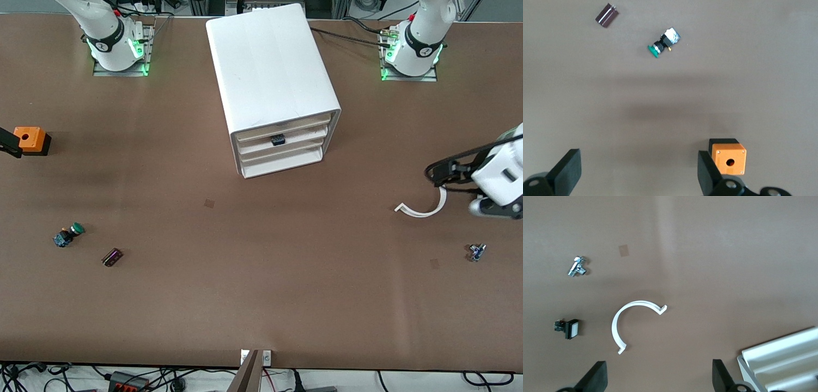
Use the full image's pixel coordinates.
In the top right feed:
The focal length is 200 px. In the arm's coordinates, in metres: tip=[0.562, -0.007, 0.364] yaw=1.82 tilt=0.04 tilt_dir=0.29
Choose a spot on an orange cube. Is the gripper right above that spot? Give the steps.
Orange cube: at (727, 155)
Spot straight below the gripper: (648, 82)
Gap right in the picture ≈ 0.199 m
Gap up in the picture ≈ -0.185 m
Picture right, in the arm's axes = (cos(yaw), sin(yaw)) = (cos(1.82), sin(1.82)) = (-0.247, 0.969)
Picture up, in the arm's axes = (-sin(yaw), cos(yaw)) = (-0.969, -0.247)
Move = gap right × picture right + gap up × picture up = 0.199 × (-0.247, 0.969) + (-0.185) × (-0.969, -0.247) = (0.130, 0.239) m
New position = tip + move = (0.562, -0.007) + (0.130, 0.239) = (0.692, 0.232) m
Length of the move = √(0.130² + 0.239²) = 0.272 m
Lined up (within 0.02 m)? 0.272 ≥ 0.02, so no
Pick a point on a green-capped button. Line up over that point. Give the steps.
Green-capped button: at (663, 44)
Spot straight below the gripper: (648, 82)
Gap right in the picture ≈ 0.039 m
Gap up in the picture ≈ 0.097 m
Picture right, in the arm's axes = (cos(yaw), sin(yaw)) = (cos(1.82), sin(1.82)) = (-0.247, 0.969)
Picture up, in the arm's axes = (-sin(yaw), cos(yaw)) = (-0.969, -0.247)
Move = gap right × picture right + gap up × picture up = 0.039 × (-0.247, 0.969) + 0.097 × (-0.969, -0.247) = (-0.104, 0.014) m
New position = tip + move = (0.562, -0.007) + (-0.104, 0.014) = (0.458, 0.007) m
Length of the move = √((-0.104)² + 0.014²) = 0.105 m
Already lined up (within 0.02 m)? 0.105 ≥ 0.02, so no
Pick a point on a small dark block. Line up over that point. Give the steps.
Small dark block: at (606, 15)
Spot straight below the gripper: (648, 82)
Gap right in the picture ≈ -0.095 m
Gap up in the picture ≈ 0.169 m
Picture right, in the arm's axes = (cos(yaw), sin(yaw)) = (cos(1.82), sin(1.82)) = (-0.247, 0.969)
Picture up, in the arm's axes = (-sin(yaw), cos(yaw)) = (-0.969, -0.247)
Move = gap right × picture right + gap up × picture up = -0.095 × (-0.247, 0.969) + 0.169 × (-0.969, -0.247) = (-0.140, -0.134) m
New position = tip + move = (0.562, -0.007) + (-0.140, -0.134) = (0.422, -0.141) m
Length of the move = √((-0.140)² + (-0.134)²) = 0.194 m
Already lined up (within 0.02 m)? 0.194 ≥ 0.02, so no
